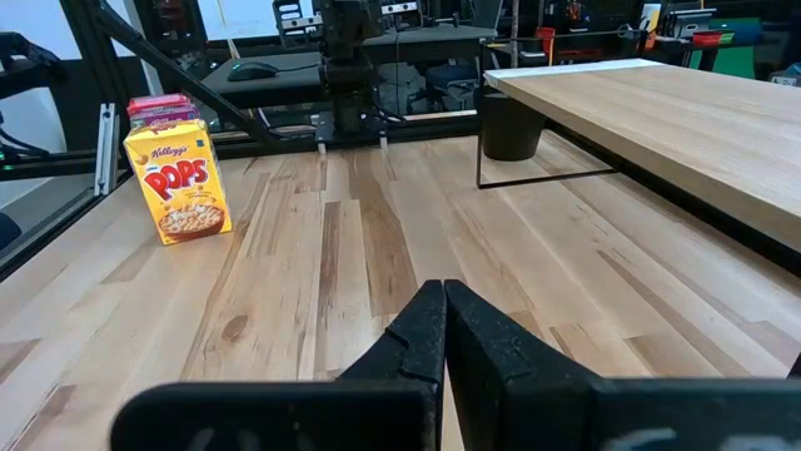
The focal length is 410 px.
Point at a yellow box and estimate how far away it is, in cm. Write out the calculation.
Position in the image: (170, 150)
Edge pixels: (162, 124), (194, 239)
Apparent span = √((194 − 162)² + (239 − 124)²) = 119 px
Actual span ≈ 12.7 cm
Distance = focal length × actual span / apparent span = 410 × 12.7 / 119 = 43.8 cm
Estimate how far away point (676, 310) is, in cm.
32.0
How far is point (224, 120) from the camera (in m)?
0.749
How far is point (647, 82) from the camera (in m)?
0.375
